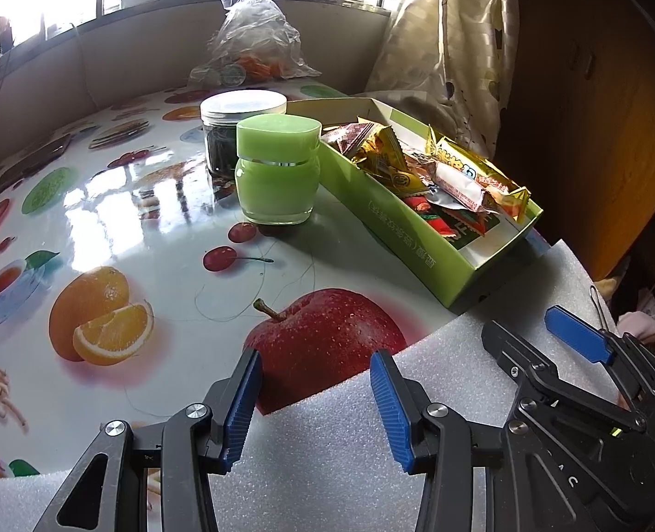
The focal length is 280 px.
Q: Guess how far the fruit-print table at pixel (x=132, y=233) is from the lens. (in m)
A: 0.164
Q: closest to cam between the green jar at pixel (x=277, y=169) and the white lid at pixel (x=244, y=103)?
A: green jar
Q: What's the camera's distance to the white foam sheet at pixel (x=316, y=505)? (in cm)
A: 8.0
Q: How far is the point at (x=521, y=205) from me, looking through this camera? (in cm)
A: 19.3
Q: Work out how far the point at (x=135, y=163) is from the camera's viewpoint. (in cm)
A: 22.5
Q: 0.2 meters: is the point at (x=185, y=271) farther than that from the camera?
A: Nope.
